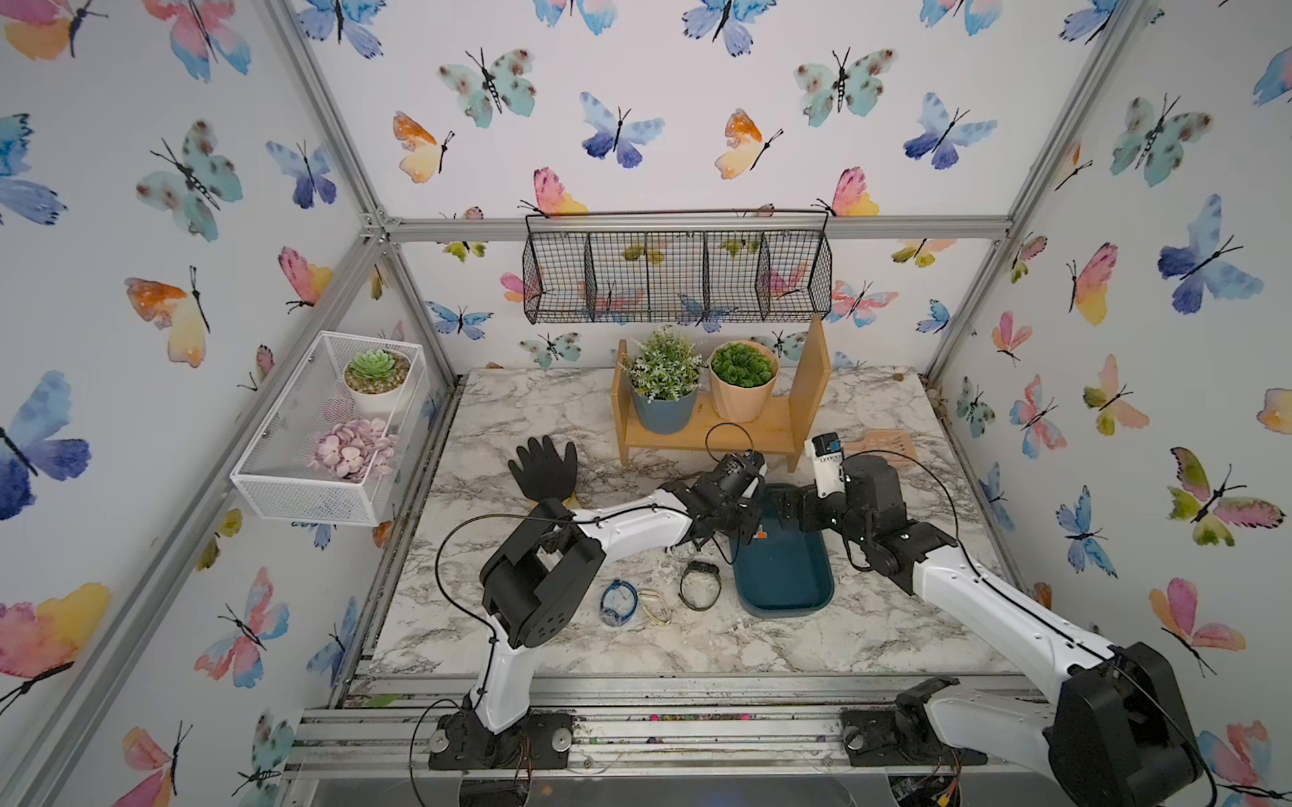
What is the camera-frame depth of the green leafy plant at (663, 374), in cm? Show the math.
True span ~ 13.3 cm
Edges: (628, 374), (698, 374)
Span in pixels = 698 - 628 = 70 px
Focal length ~ 510 px
Depth = focal length * true span / span in pixels = 510 * 13.3 / 70 = 96.9 cm
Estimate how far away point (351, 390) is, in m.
0.717
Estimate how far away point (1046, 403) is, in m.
0.894
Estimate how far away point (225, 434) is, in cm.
62.6
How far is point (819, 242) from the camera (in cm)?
94.6
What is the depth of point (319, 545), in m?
0.826
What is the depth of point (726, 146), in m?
0.873
